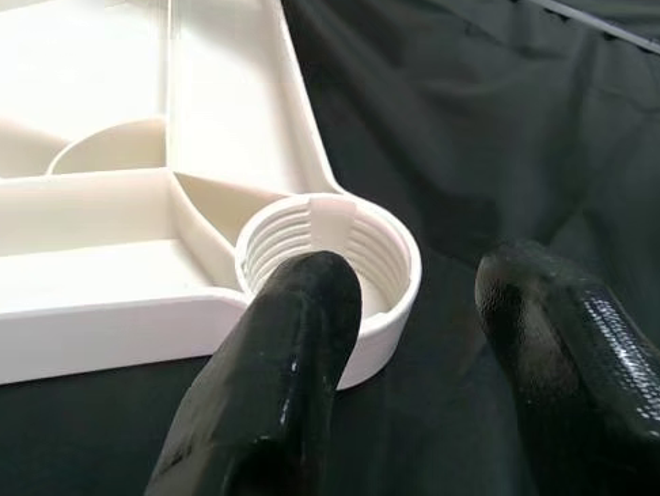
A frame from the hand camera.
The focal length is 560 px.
[request] The surface at (x=167, y=230) vs the surface at (x=580, y=343): is the first one farther from the camera? Return a boolean.
[reply] True
[request] Which is the more distant of the threaded socket @ (x=382, y=257) and the surface at (x=284, y=182)?
[reply] surface at (x=284, y=182)
[request] How far is the surface at (x=643, y=188) from me, looking through this camera? I need it in cm. Leave out the unit.
[reply] 25.2
[request] the camera and the surface at (x=6, y=27) less than 50 cm apart? Return a boolean.
[reply] True
[request] In the actual world, the threaded socket @ (x=382, y=257) is how far from the surface at (x=624, y=371)? I need it in cm. Leave out the unit.
[reply] 12.1
[request] Looking at this photo, what's the depth of the surface at (x=624, y=371)? I need it in cm. Leave out the unit.
[reply] 6.0
